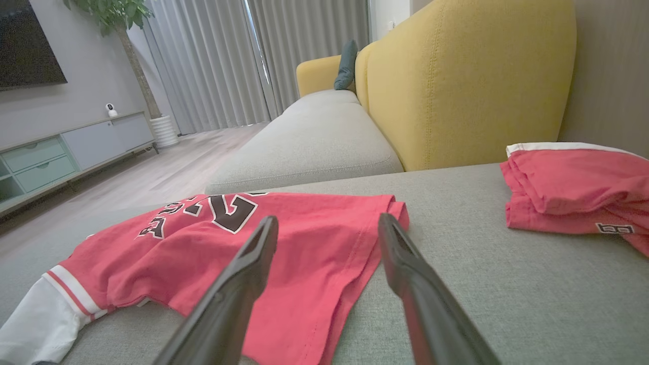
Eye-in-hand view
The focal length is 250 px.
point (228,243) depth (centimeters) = 24
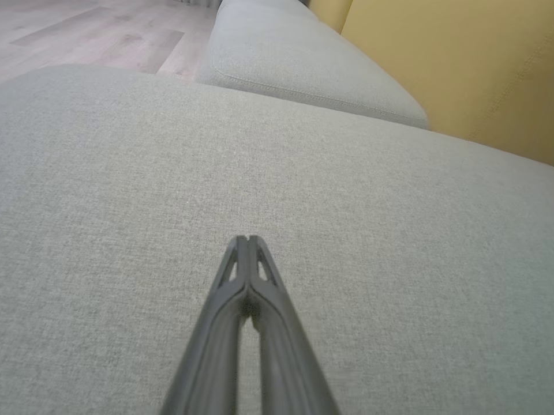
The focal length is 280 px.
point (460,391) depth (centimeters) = 17
